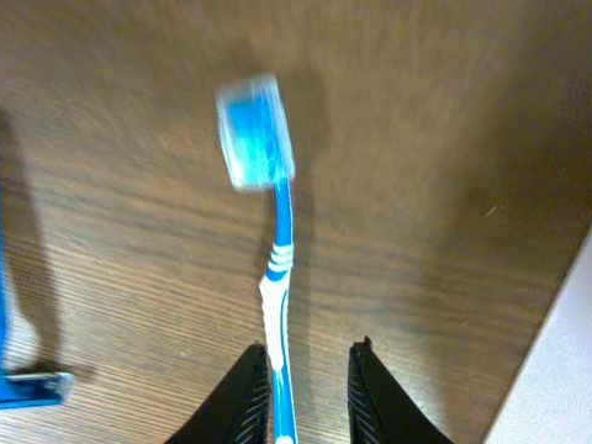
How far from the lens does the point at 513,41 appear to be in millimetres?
153

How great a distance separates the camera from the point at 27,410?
6.89 inches

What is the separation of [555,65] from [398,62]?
6.4cm

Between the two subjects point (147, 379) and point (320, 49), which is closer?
point (320, 49)

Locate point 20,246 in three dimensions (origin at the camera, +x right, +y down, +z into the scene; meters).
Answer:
(-0.110, 0.010, 0.164)

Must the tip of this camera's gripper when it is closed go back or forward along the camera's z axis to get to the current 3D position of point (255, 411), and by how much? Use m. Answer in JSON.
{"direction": "back", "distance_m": 0.019}

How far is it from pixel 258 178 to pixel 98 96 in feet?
0.23

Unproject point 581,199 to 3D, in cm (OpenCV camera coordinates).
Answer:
(12.1, -1.0, 16.3)

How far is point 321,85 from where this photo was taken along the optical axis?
0.509ft

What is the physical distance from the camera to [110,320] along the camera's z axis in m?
0.17

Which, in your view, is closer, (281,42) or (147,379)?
(281,42)

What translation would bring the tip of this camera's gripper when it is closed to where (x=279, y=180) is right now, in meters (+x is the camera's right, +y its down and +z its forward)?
(-0.009, -0.049, 0.054)

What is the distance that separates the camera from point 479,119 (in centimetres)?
15.8

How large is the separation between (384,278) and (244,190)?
0.224ft

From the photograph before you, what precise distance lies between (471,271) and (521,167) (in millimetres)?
48

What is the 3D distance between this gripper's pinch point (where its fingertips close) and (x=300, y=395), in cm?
9.1

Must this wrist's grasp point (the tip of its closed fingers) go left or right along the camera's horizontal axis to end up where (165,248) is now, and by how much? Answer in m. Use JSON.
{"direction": "left", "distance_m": 0.056}

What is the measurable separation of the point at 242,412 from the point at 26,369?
0.503 feet

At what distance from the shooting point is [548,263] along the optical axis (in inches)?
6.60

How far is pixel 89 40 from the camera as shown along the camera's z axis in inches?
5.97

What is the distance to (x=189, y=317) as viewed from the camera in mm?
169

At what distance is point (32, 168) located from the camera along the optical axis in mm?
159

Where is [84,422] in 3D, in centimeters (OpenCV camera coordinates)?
(-9.2, 8.7, 17.6)

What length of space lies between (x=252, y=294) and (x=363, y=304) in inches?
1.85

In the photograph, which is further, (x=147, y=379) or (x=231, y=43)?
(x=147, y=379)
